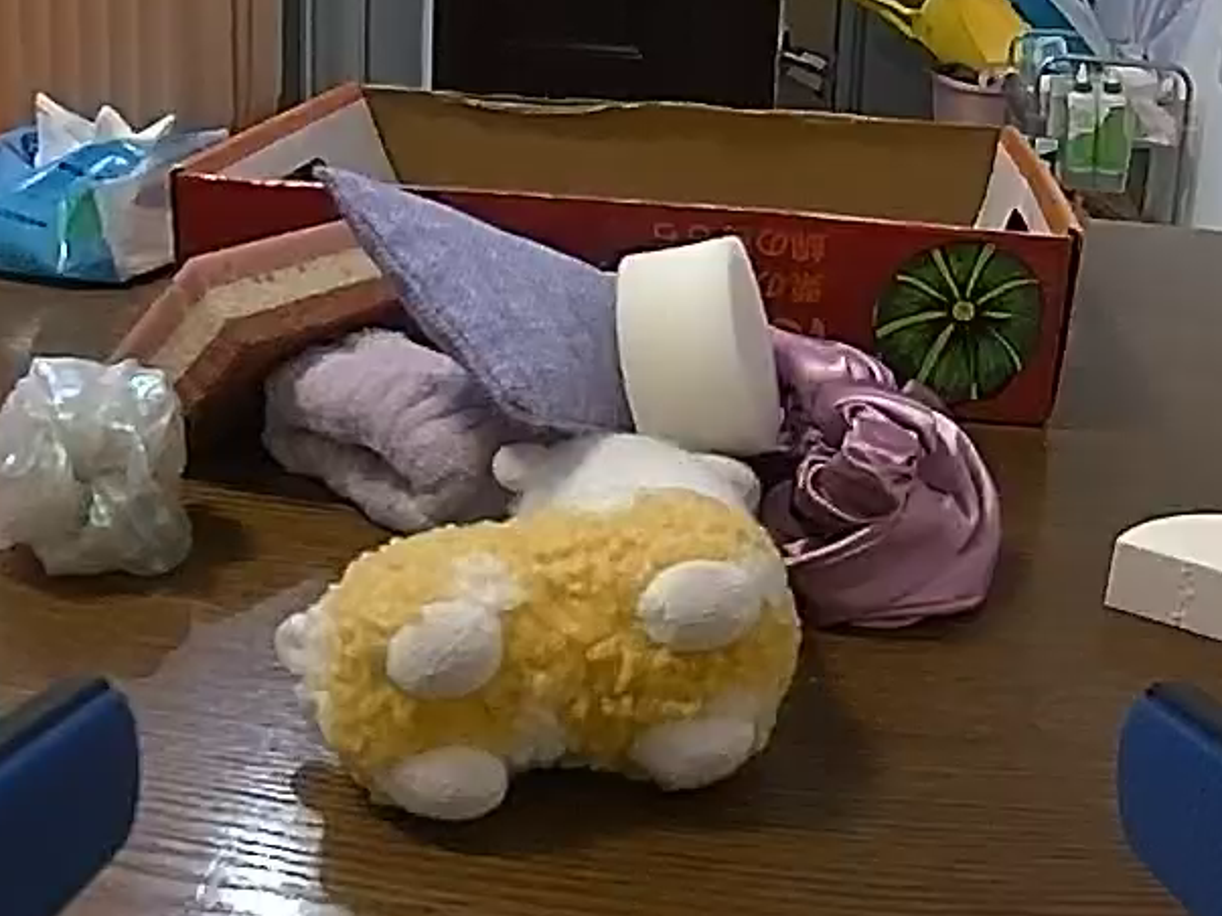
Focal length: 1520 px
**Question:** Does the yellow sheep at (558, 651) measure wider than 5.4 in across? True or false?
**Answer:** false

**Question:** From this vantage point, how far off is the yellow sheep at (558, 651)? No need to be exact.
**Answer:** 29 cm

